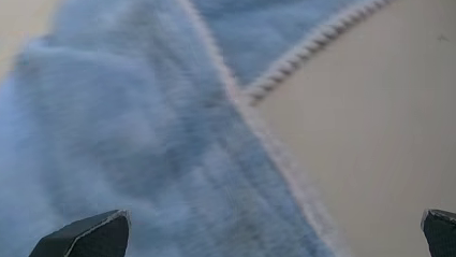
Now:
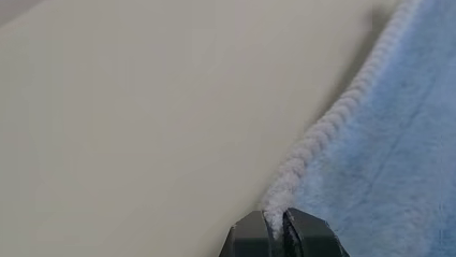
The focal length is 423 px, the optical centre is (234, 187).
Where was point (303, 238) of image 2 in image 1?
on the gripper
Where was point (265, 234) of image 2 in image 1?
on the gripper
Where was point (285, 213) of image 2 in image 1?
on the gripper
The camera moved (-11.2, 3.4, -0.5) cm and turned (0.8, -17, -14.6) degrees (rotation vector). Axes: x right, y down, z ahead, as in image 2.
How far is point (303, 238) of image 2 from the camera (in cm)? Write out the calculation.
Match in image 1: it moves with the camera, so can't triangulate
Estimated depth: about 7.6 cm
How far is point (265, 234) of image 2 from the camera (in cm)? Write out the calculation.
Match in image 1: it moves with the camera, so can't triangulate
Estimated depth: about 7.9 cm
